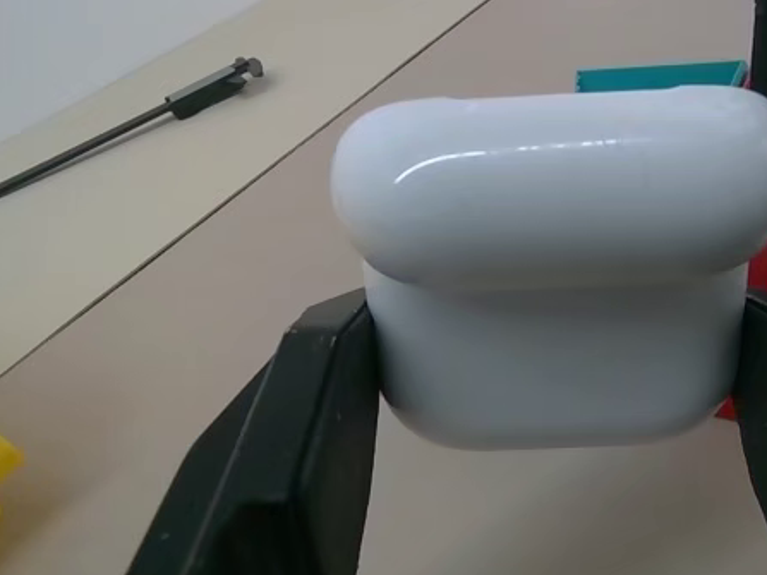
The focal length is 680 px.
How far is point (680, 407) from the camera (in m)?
0.088
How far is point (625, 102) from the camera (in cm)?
7.3
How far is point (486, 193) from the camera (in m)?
0.069
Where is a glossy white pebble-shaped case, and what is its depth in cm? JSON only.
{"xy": [558, 246], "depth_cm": 7.1}
